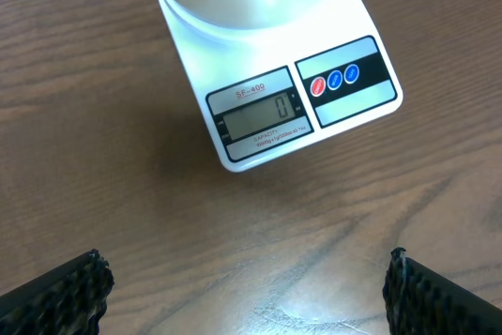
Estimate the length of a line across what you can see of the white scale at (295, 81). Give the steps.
True size ≈ 15.0 cm
Edges: (193, 87), (370, 18)
Apparent size = √((370 - 193)² + (87 - 18)²) = 190 px
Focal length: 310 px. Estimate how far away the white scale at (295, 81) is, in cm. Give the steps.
Depth = focal length × true size / apparent size = 310 × 15.0 / 190 = 24.5 cm
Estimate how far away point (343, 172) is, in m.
0.239
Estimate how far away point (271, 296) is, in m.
0.222
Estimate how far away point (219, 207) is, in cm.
23.3
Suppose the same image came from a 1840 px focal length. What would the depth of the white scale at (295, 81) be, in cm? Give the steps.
Depth = focal length × true size / apparent size = 1840 × 15.0 / 190 = 145.3 cm
